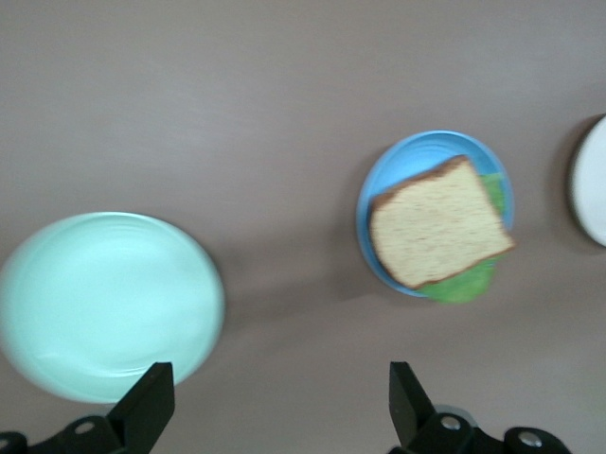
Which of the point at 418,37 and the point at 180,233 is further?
the point at 418,37

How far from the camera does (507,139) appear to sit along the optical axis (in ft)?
1.53

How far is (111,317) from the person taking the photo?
385mm

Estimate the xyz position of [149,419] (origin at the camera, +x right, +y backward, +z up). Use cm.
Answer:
(-5.5, -12.7, -6.6)

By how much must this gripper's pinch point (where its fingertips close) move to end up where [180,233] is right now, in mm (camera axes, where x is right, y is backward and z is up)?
(-118, -211, 60)

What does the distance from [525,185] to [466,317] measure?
0.19 meters

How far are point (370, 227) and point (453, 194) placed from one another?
10.6 cm

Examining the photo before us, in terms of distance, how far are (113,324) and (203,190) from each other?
17.2 cm

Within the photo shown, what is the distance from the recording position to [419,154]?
434 mm

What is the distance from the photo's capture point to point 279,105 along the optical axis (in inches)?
15.64

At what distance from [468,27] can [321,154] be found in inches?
9.25

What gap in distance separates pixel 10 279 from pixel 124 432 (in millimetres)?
335

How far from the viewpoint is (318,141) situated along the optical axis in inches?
16.25

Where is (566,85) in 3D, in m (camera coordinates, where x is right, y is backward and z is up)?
(0.341, -0.475, 0.190)

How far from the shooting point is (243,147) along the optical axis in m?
0.40

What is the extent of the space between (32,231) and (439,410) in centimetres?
53.9

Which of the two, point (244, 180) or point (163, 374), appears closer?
point (163, 374)

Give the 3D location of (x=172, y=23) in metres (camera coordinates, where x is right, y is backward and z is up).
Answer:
(-0.133, -0.362, 0.207)

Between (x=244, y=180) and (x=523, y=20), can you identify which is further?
(x=523, y=20)

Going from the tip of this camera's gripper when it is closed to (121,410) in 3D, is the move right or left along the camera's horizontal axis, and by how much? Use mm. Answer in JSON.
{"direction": "left", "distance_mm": 48}

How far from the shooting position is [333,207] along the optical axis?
16.86 inches

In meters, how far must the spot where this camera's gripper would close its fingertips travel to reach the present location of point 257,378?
0.30

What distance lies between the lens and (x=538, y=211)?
49.4 cm

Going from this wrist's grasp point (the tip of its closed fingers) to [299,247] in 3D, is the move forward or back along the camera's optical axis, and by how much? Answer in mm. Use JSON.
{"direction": "forward", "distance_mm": 262}

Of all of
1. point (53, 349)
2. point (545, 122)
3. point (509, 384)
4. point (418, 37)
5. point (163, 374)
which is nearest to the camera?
point (163, 374)

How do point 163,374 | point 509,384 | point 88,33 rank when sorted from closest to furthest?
point 163,374 < point 88,33 < point 509,384

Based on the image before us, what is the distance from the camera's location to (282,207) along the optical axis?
0.41 metres
